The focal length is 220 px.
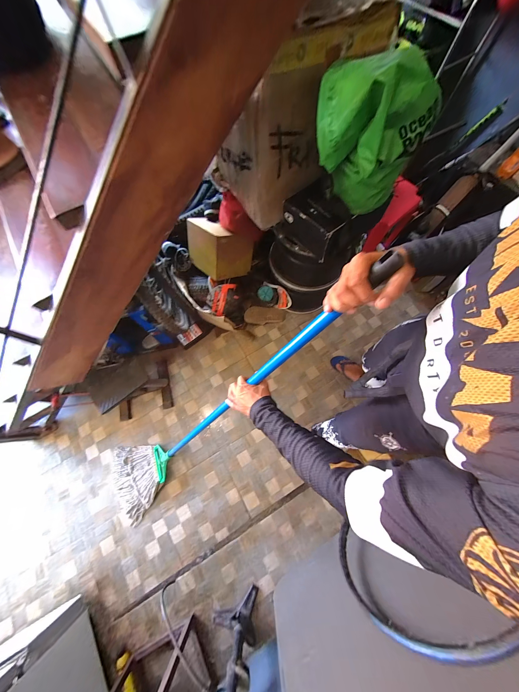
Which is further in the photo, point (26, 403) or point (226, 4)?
point (26, 403)

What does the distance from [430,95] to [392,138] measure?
0.307 feet

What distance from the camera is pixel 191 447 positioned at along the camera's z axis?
1232 mm

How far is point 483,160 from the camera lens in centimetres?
102.6

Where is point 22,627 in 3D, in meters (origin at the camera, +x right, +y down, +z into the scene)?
(-1.066, 1.268, 1.004)

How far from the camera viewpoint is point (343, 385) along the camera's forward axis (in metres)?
1.318

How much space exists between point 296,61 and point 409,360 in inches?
31.11

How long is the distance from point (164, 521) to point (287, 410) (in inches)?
32.83

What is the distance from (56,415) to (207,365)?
2.913 feet

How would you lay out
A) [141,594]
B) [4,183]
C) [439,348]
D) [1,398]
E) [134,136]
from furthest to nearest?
1. [141,594]
2. [1,398]
3. [4,183]
4. [134,136]
5. [439,348]

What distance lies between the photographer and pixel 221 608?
1.013 metres

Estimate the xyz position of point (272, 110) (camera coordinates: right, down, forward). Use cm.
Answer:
(3.8, -67.3, 63.9)

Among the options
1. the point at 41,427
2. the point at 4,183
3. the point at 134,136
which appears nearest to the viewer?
the point at 134,136

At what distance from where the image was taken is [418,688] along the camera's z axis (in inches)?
21.43

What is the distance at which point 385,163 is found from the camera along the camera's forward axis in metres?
0.640

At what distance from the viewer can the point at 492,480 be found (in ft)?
0.595

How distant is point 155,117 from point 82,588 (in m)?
1.803

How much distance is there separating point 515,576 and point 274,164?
0.997 m

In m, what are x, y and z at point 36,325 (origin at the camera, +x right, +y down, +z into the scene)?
(-0.776, -0.071, 0.775)

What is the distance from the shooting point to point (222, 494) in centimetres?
116.4

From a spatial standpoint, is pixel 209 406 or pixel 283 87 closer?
pixel 283 87

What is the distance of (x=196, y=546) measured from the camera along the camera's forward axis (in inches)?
43.46
